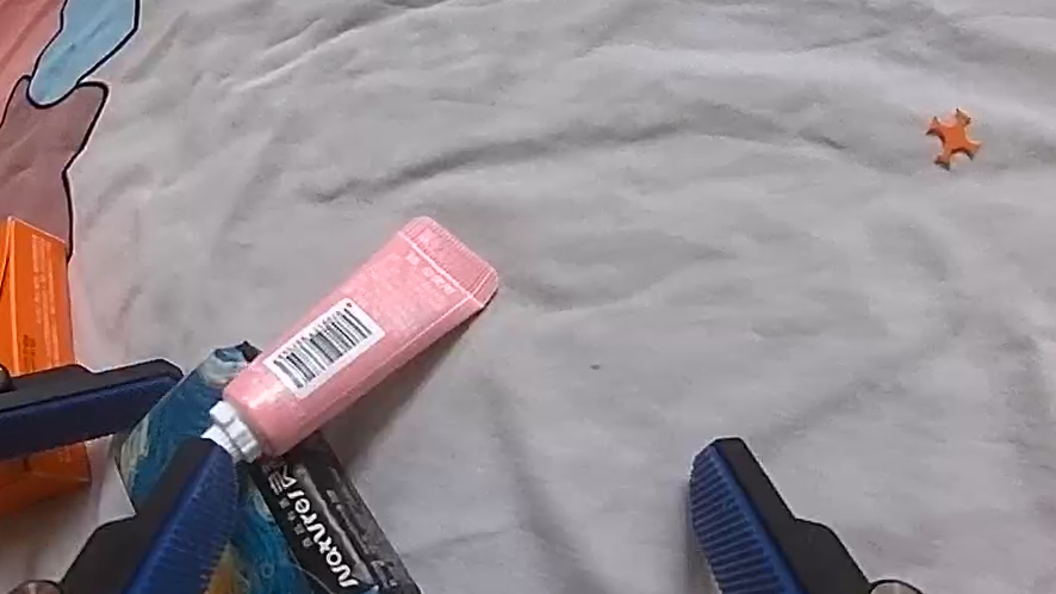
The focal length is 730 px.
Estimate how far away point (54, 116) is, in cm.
22.5
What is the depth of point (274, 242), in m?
0.170
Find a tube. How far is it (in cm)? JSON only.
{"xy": [358, 334], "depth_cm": 13.6}
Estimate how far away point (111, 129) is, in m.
0.209
